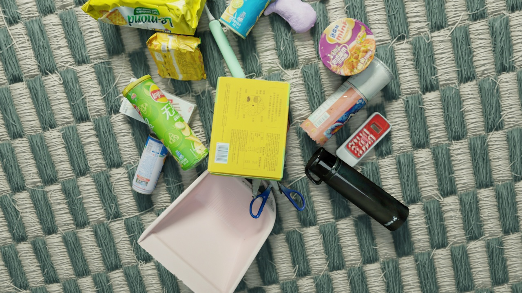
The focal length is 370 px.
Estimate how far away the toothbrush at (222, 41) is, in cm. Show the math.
Edge pixels: (204, 4), (239, 78)
Physical span across the view ≈ 18.0 cm
Span in the image = √((239 − 204)² + (78 − 4)²) = 82 px
Distance from the camera = focal length × physical span ÷ span in the image = 370 × 18.0 ÷ 82 = 81.2 cm
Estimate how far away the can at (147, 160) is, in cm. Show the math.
Edge pixels: (159, 139), (139, 193)
Physical span across the view ≈ 13.2 cm
Span in the image = √((159 − 139)² + (193 − 139)²) = 58 px
Distance from the camera = focal length × physical span ÷ span in the image = 370 × 13.2 ÷ 58 = 84.2 cm
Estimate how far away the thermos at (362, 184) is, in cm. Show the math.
Edge pixels: (310, 158), (404, 221)
Physical span across the view ≈ 26.1 cm
Span in the image = √((404 − 310)² + (221 − 158)²) = 113 px
Distance from the camera = focal length × physical span ÷ span in the image = 370 × 26.1 ÷ 113 = 85.5 cm
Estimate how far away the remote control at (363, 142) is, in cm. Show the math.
Edge pixels: (385, 118), (342, 160)
Physical span across the view ≈ 13.7 cm
Span in the image = √((385 − 342)² + (160 − 118)²) = 60 px
Distance from the camera = focal length × physical span ÷ span in the image = 370 × 13.7 ÷ 60 = 84.5 cm
